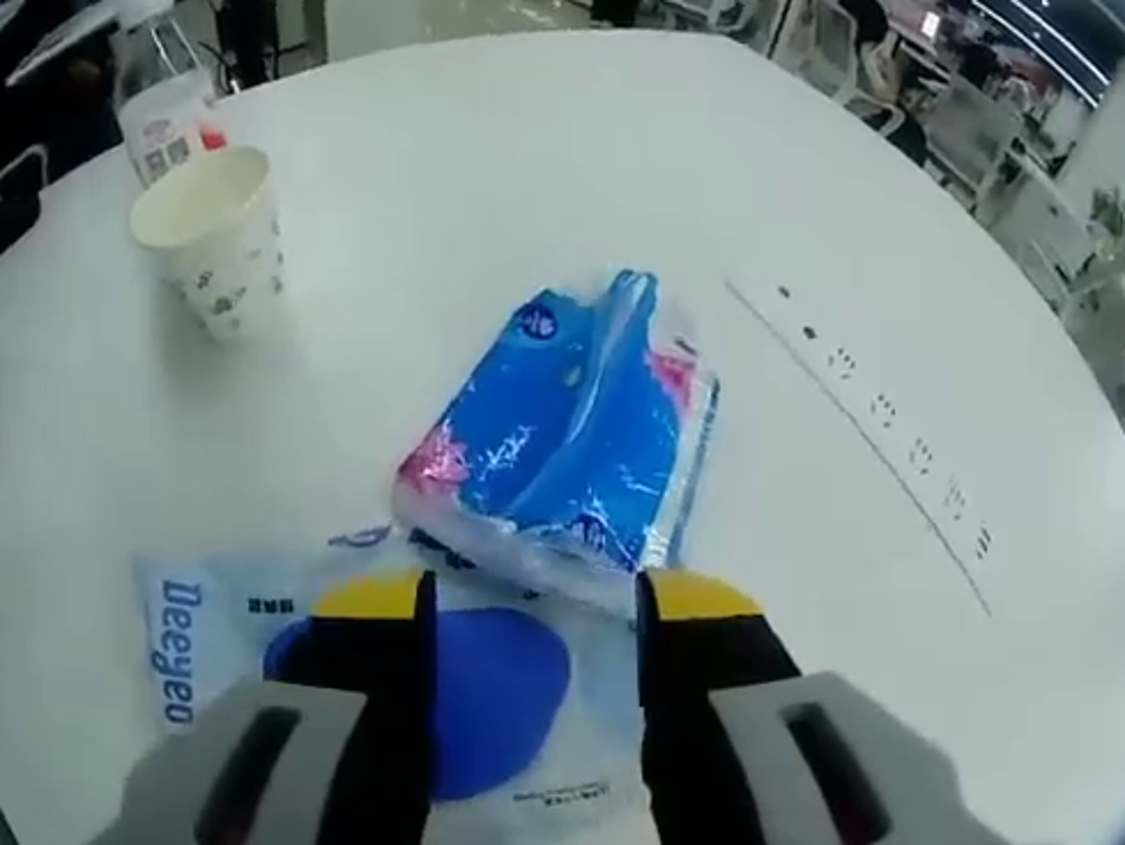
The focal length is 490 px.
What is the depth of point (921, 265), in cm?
36.4
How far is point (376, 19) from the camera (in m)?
1.459
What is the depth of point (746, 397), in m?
0.241
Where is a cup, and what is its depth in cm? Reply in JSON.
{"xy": [208, 224], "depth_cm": 16.1}
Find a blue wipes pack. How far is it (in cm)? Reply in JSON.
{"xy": [555, 473], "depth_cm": 15.8}
